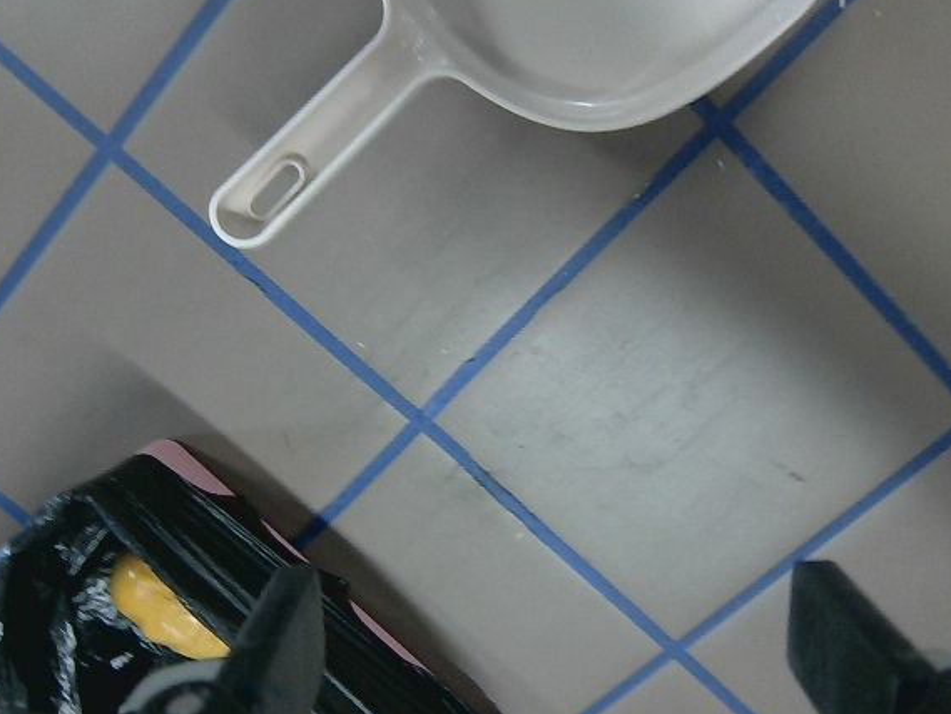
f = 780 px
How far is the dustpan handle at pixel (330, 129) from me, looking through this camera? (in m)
About 0.371 metres from the camera.
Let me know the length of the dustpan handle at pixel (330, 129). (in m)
It's 0.152 metres long.
